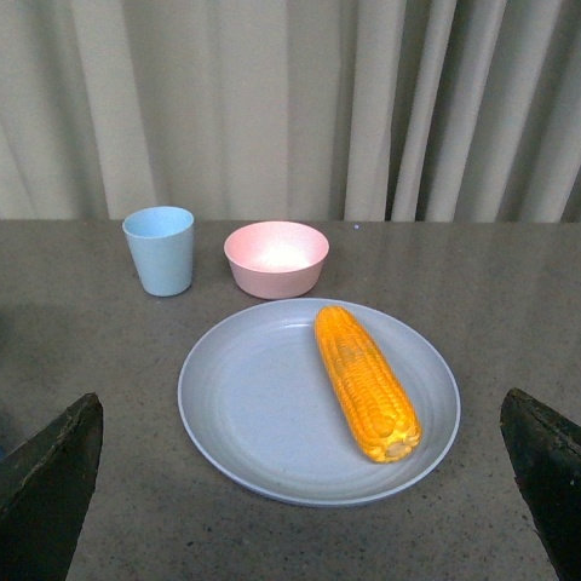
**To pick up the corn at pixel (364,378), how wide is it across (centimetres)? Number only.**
4.7

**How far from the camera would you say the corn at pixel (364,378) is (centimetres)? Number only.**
36.6

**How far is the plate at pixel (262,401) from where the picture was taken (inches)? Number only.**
16.1

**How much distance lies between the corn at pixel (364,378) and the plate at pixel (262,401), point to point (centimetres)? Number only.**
9.2

